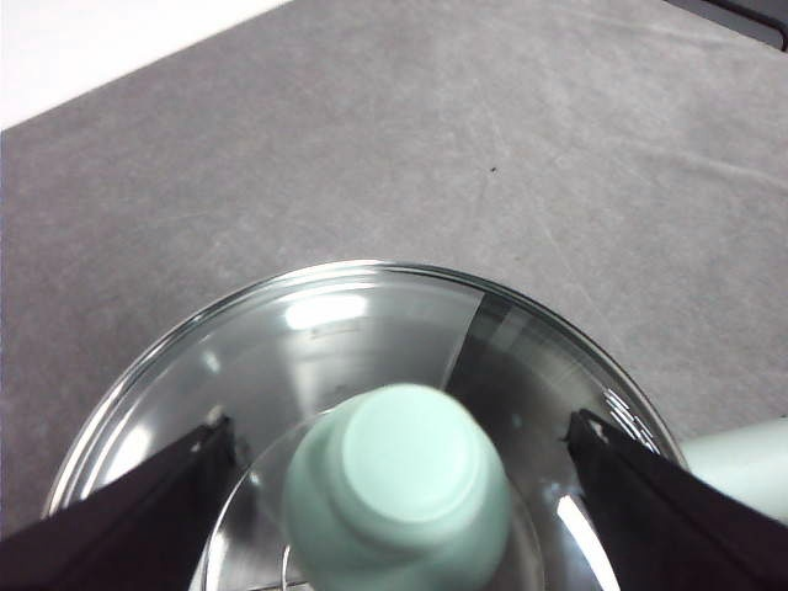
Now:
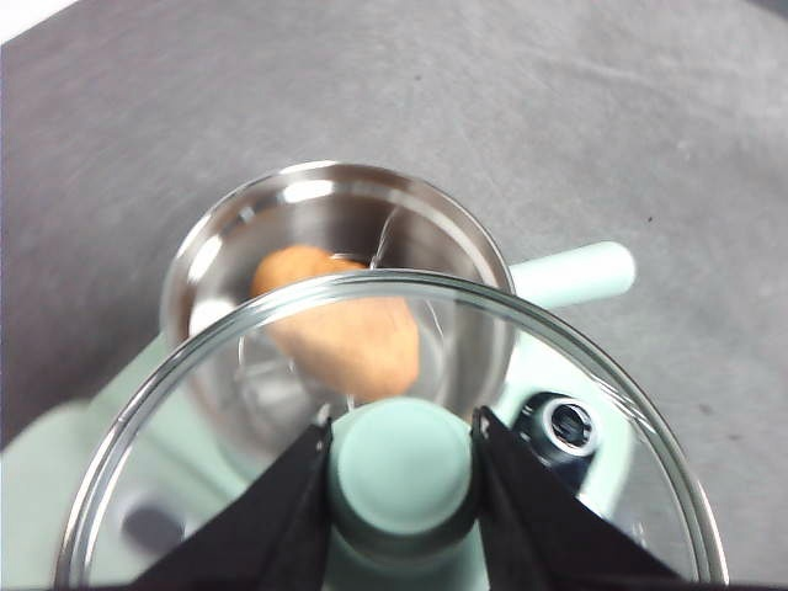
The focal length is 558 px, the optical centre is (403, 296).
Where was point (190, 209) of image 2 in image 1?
hidden
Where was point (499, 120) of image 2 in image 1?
[594, 220]
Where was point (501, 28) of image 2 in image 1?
[593, 118]
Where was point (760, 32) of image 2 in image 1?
out of view
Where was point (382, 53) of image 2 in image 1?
[452, 141]
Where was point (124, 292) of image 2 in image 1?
hidden
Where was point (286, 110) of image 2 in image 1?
[334, 200]
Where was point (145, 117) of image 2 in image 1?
[168, 203]
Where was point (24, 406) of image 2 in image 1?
out of view
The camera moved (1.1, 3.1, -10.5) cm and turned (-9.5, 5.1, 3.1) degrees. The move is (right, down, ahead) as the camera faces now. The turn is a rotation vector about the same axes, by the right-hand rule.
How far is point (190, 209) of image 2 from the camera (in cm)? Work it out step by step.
Match in image 1: hidden, so can't triangulate
Depth: about 42.2 cm
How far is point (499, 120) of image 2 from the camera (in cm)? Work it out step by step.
Match in image 1: (594, 220)
Lens distortion: small
Without the rotation = (594, 220) rotated by (9.5, -5.1, -3.1) degrees = (539, 117)
Disparity in x = 539 - 499 = 40 px
Pixels from centre = 539 - 403 = 136 px
Depth = (focal length * move right - pixels from centre * move ahead) / disparity = (558 * 1.1 - 136 * (-10.5)) / 40 = (613.8 - (-1428)) / 40 = 2041.8 / 40 = 51.0 cm
